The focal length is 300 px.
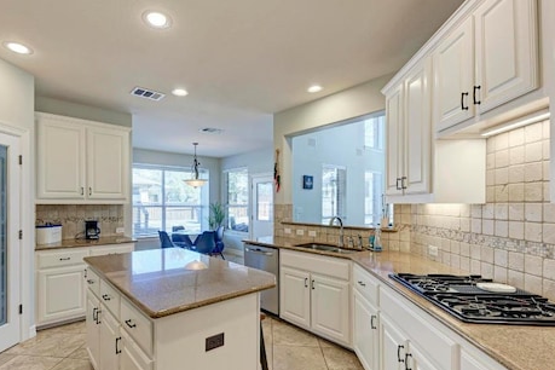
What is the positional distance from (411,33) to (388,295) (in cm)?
190

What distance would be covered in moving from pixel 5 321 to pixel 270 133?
184 inches

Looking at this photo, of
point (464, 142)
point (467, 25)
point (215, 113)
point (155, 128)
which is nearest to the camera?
point (467, 25)

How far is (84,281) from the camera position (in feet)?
10.2

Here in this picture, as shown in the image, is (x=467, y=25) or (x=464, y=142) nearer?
(x=467, y=25)

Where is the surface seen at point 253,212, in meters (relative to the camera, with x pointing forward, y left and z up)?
(7.44, 0.66, -0.69)

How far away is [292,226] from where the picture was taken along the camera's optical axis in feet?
13.4

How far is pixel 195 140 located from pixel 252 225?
254 centimetres

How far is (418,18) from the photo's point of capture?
2296 mm

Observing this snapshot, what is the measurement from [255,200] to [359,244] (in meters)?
4.33

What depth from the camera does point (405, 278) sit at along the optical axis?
6.45 feet

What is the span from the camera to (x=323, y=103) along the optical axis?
3841 millimetres

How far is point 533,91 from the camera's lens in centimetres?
139

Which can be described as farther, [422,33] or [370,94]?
[370,94]

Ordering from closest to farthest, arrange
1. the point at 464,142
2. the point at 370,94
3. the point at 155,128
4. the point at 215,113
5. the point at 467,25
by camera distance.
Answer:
the point at 467,25 → the point at 464,142 → the point at 370,94 → the point at 215,113 → the point at 155,128

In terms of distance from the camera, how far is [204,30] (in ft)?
7.43

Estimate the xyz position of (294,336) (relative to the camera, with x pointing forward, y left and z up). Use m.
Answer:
(3.07, -0.15, -1.56)

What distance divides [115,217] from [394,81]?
376cm

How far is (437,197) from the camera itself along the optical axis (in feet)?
6.85

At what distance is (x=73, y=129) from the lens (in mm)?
3372

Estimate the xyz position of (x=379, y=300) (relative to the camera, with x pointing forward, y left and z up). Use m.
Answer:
(2.17, -0.68, -0.80)

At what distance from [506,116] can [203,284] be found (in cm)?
173

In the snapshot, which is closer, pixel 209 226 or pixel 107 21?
pixel 107 21
